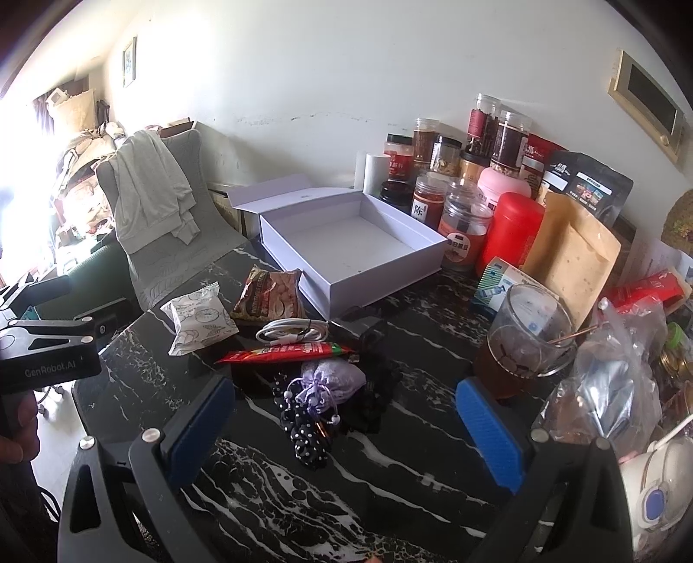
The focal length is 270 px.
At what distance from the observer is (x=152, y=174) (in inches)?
27.44

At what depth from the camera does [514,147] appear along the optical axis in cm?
35.8

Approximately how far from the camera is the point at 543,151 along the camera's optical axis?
1.240 ft

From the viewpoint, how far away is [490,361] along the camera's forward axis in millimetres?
243

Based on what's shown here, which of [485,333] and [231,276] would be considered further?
[231,276]

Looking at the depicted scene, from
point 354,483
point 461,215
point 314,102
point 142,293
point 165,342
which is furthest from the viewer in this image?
point 142,293

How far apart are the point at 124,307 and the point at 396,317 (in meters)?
0.311

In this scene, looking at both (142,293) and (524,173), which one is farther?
(142,293)

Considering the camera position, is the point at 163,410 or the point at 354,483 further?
the point at 163,410

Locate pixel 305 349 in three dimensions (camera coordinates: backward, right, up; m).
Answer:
(-0.257, -0.040, -0.052)

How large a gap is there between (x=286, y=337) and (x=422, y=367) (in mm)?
158

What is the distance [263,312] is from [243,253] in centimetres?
20.0

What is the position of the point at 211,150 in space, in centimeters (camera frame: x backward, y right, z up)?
(-94.0, -59.5, 64.4)

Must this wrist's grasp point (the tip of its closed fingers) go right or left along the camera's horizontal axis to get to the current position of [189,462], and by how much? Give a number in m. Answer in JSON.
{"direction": "left", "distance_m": 0.050}

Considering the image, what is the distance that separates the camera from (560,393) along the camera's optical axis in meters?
0.200

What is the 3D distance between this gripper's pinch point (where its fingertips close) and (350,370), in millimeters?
120

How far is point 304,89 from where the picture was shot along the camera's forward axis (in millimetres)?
612

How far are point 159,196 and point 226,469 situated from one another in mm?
947

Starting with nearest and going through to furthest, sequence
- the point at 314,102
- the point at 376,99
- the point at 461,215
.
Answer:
the point at 461,215
the point at 376,99
the point at 314,102

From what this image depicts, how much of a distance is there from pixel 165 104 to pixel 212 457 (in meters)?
1.664

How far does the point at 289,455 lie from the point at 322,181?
0.750m

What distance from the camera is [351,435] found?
0.227m

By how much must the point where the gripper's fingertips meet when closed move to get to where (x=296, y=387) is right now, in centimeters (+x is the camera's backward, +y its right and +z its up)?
(-10.7, -4.7, -4.8)

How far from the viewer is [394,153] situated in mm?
556

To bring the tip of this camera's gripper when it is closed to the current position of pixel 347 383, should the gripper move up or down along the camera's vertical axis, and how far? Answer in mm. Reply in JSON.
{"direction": "down", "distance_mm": 41}

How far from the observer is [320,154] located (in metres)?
0.720

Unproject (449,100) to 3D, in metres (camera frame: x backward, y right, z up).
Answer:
(-0.461, 0.241, 0.456)
